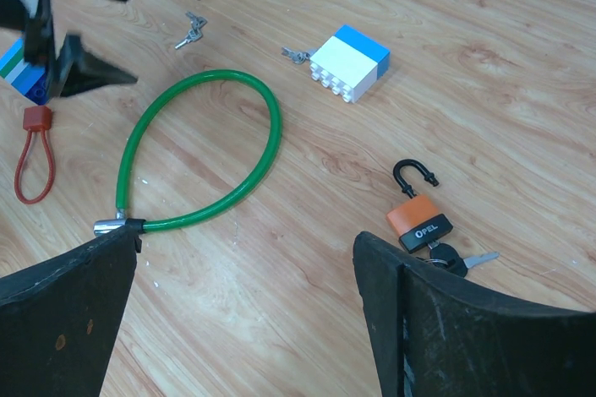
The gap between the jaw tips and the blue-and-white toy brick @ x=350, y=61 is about 0.307 m.
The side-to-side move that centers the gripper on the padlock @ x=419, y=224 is 0.152 m right.
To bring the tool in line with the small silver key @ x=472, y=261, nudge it right.
